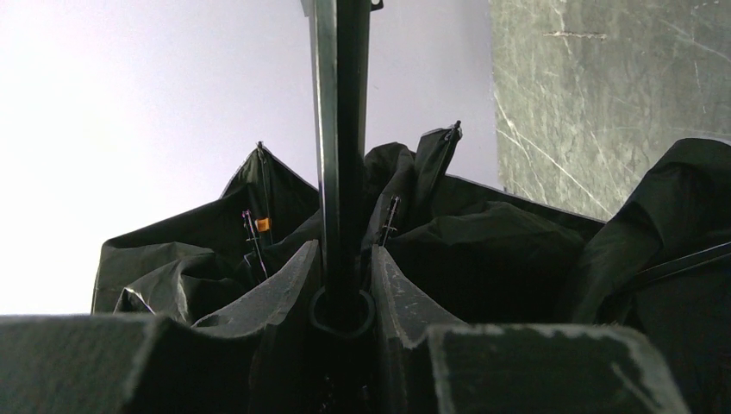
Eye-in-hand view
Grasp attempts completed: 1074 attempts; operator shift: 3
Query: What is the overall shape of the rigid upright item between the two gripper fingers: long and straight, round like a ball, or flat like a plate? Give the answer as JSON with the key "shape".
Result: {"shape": "long and straight"}
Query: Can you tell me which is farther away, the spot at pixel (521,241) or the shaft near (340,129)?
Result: the spot at pixel (521,241)
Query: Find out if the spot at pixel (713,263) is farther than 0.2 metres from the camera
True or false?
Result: true
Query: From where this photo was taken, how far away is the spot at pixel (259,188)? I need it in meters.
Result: 0.338 metres
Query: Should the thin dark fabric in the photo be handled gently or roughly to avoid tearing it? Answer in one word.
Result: Gently
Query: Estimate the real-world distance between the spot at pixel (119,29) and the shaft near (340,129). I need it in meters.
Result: 0.567 metres
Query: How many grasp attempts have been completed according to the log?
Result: The log says 1074 grasp attempts have been completed.
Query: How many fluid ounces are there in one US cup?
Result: There are 8 US fluid ounces in one US cup.
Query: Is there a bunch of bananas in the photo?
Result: No, there are no bananas in the photo.
